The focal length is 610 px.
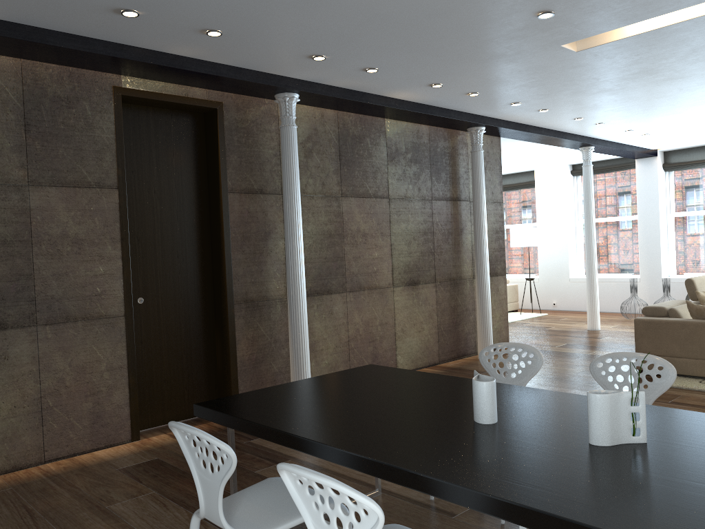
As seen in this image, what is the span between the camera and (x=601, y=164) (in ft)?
39.9

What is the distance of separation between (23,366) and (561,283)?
10.6m

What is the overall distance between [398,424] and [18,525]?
2.38 meters

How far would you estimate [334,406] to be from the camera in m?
2.74

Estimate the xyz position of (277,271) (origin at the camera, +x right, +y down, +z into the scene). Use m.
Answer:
(-0.71, 0.06, 5.83)

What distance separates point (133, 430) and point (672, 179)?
34.1 ft

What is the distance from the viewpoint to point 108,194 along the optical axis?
4.74m

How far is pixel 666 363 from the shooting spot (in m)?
3.00

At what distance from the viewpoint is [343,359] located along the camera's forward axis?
20.9 ft

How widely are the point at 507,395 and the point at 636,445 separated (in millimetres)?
789

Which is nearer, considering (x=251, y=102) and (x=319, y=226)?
(x=251, y=102)

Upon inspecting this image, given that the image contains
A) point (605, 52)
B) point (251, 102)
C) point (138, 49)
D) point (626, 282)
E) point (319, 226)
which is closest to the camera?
point (138, 49)

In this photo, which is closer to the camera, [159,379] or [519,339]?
[159,379]

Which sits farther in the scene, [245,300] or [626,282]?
[626,282]

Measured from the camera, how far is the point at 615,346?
8142 mm

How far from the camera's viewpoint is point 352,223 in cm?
650

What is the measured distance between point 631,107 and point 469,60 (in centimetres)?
319

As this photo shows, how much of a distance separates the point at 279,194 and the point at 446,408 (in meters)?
3.65

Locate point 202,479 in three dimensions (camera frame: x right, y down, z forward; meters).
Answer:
(-0.56, 0.80, 2.28)

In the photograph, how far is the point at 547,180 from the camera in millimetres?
12706

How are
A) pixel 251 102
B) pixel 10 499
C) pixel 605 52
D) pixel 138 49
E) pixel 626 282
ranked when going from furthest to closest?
pixel 626 282, pixel 251 102, pixel 605 52, pixel 138 49, pixel 10 499

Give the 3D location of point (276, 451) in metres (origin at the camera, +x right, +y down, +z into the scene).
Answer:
(-0.55, 1.36, 4.44)

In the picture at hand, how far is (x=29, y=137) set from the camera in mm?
4368
